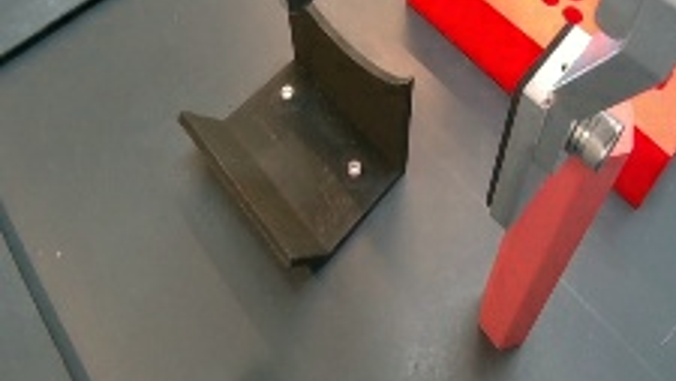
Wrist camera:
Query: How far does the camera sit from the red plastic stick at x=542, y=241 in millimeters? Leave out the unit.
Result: 205
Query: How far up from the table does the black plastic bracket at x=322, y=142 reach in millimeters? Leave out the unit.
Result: 61
